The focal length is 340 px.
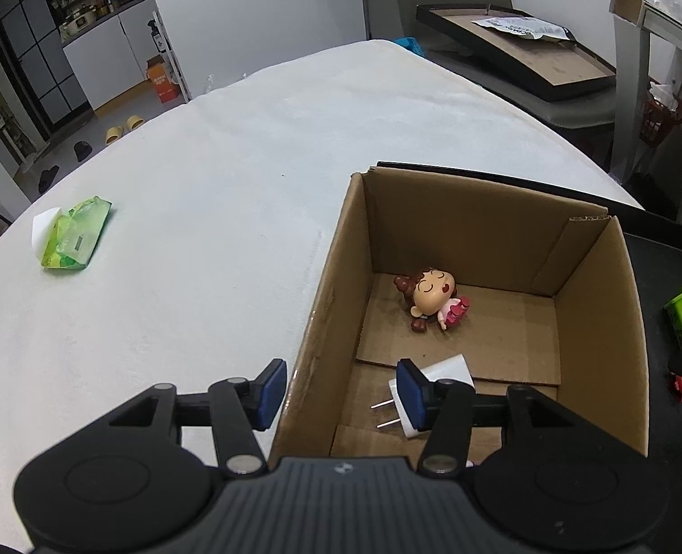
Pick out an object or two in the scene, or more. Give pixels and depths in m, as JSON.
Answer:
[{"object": "green wipes packet", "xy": [74, 234], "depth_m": 0.290}, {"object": "open cardboard box", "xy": [341, 256], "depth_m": 0.146}, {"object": "white tablecloth", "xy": [211, 189], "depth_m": 0.334}, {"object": "white plug adapter", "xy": [452, 369], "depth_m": 0.168}]

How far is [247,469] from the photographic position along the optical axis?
0.186ft

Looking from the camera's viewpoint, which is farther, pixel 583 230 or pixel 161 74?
pixel 161 74

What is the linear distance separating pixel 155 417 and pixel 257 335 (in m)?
0.158

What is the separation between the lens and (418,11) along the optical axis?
50.0cm

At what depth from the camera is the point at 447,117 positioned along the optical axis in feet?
1.170

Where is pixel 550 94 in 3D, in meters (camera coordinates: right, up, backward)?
(0.324, 0.286, -0.386)

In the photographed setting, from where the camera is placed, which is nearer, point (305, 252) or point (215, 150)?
point (305, 252)

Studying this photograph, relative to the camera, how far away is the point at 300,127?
1.239 ft

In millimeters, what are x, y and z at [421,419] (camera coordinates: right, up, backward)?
(24, -43, -92)

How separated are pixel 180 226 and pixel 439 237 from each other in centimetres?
25.0

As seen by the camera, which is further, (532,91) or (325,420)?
(532,91)

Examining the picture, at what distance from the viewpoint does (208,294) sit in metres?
0.255

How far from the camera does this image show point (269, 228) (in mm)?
287

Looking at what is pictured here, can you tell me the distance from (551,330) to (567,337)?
1.7cm

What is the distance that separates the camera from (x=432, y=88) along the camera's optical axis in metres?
0.399

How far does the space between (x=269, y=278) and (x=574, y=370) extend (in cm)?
22.5

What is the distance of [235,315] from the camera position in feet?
0.791
